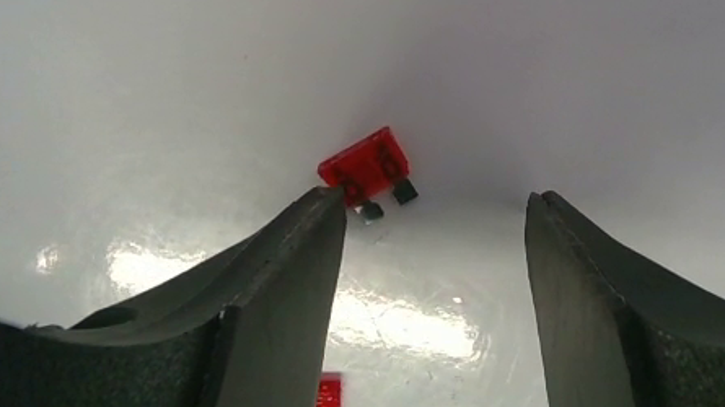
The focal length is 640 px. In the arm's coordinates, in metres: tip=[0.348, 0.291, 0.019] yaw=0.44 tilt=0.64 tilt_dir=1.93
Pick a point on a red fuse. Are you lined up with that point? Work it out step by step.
Red fuse: pixel (370, 166)
Going straight down, the gripper lands at: (421, 197)
Gap right in the image ≈ -0.012 m
Gap up in the image ≈ 0.008 m
Image right, in the arm's axes = (cos(yaw), sin(yaw)) = (cos(0.44), sin(0.44)) = (0.905, 0.426)
Image up, in the arm's axes = (-sin(yaw), cos(yaw)) = (-0.426, 0.905)
Move = gap right × image right + gap up × image up = -0.012 × (0.905, 0.426) + 0.008 × (-0.426, 0.905) = (-0.014, 0.002) m
Target = tip + move = (0.348, 0.291) + (-0.014, 0.002) = (0.334, 0.293) m
Distance to move = √((-0.014)² + 0.002²) = 0.014 m
Lined up (within 0.02 m)? 0.014 < 0.02, so yes
